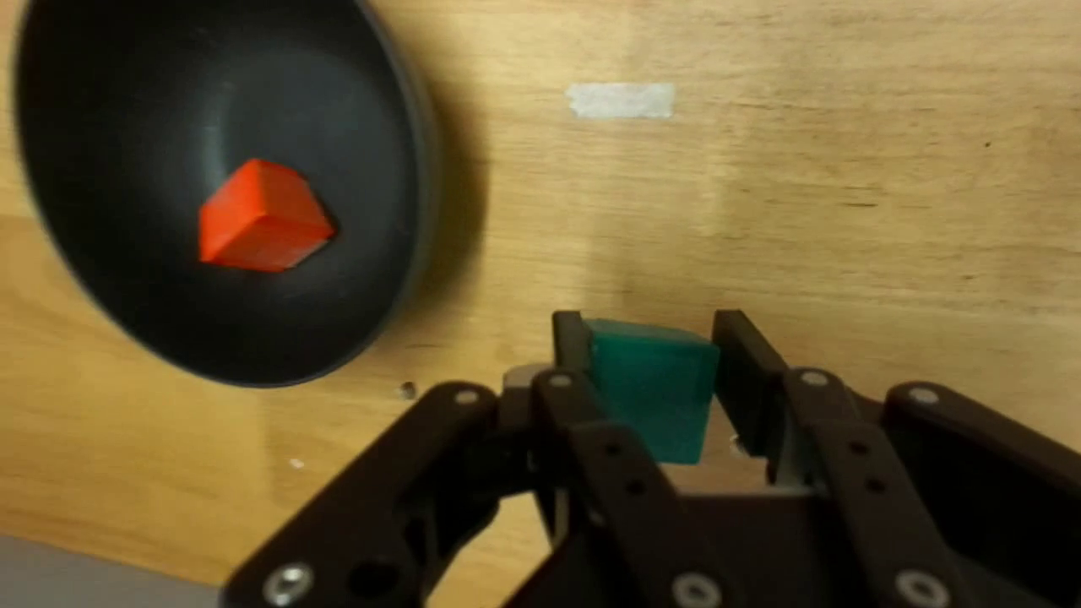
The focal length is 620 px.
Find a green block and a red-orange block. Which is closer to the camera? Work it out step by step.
Green block: pixel (651, 361), depth ≈ 15.5 cm
Red-orange block: pixel (264, 226), depth ≈ 24.9 cm
Compare the depths: 15.5 < 24.9
Closer to the camera: green block
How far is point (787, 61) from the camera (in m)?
0.226
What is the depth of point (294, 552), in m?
0.081
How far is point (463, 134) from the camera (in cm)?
26.3
